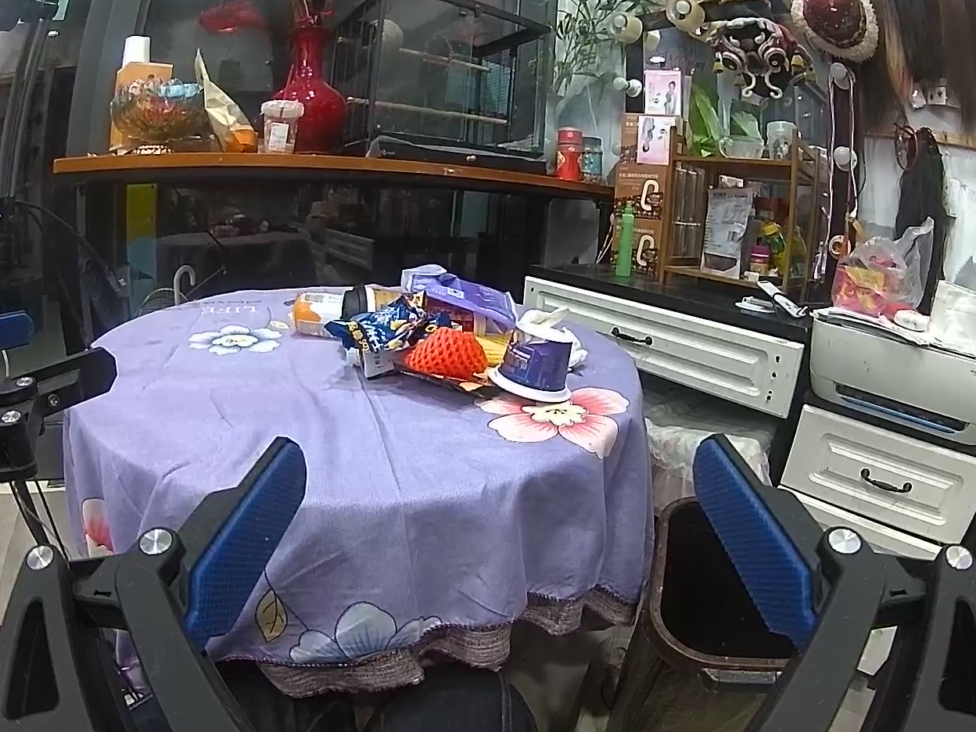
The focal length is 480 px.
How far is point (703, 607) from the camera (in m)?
0.577
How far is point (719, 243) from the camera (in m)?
1.097
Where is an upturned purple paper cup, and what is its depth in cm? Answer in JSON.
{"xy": [535, 362], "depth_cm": 47.8}
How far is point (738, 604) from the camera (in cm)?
54.5
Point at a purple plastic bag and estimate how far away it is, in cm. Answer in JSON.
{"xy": [459, 292], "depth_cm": 61.7}
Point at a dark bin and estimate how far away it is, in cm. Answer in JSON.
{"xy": [701, 587], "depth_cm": 57.8}
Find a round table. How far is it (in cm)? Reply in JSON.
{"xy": [373, 470], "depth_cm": 33.1}
